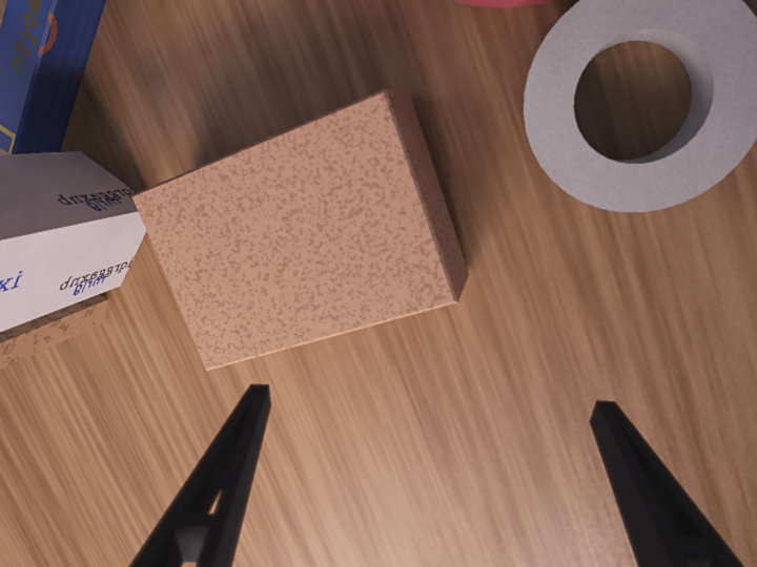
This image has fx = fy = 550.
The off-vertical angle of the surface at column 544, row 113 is 90°.
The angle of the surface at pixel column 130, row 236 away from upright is 0°.
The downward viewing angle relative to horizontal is 69°.
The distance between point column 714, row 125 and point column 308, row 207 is 10.4 cm.
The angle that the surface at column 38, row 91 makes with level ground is 90°.
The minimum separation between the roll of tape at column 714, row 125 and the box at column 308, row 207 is 2.9 cm.
